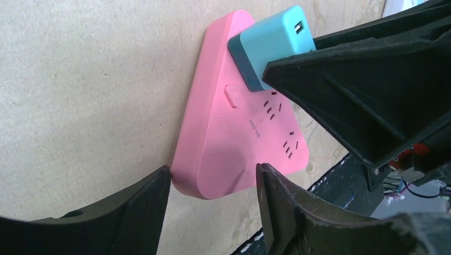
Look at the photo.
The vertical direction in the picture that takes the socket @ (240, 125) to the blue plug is up.
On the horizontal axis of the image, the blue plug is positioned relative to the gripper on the right.
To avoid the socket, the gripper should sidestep left.
